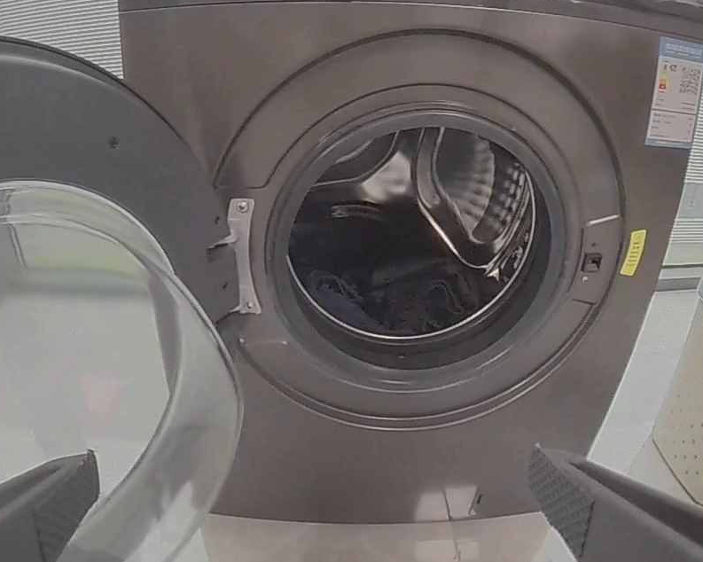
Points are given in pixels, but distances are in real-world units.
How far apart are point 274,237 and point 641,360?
1.06 meters

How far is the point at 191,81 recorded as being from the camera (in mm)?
374

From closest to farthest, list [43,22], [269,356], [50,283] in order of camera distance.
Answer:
[50,283] < [269,356] < [43,22]

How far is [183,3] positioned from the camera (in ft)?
1.11

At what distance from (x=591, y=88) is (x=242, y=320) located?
43.3 cm

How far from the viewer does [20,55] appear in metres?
0.20

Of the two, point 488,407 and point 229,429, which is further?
point 488,407

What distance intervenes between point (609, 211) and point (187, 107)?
1.456 ft

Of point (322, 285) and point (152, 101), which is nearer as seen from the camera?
point (152, 101)

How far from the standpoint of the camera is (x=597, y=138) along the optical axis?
42.1cm

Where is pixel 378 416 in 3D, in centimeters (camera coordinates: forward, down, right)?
(57.3, 16.9, 3.5)

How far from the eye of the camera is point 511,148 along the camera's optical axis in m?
0.42

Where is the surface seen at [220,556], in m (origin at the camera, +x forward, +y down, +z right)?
(0.624, 0.417, -0.186)

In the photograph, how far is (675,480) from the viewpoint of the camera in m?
0.75

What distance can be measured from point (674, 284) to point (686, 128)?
1250mm

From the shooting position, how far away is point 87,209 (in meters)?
0.27

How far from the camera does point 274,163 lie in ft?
1.39

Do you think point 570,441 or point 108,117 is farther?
point 570,441

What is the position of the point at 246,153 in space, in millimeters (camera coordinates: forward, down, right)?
(418, -120, -98)

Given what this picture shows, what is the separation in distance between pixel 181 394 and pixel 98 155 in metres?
0.20

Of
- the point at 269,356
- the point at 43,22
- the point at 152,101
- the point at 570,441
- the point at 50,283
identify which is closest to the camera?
the point at 50,283

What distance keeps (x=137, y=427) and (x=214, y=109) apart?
28.7 cm

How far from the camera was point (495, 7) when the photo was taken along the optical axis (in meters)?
0.35
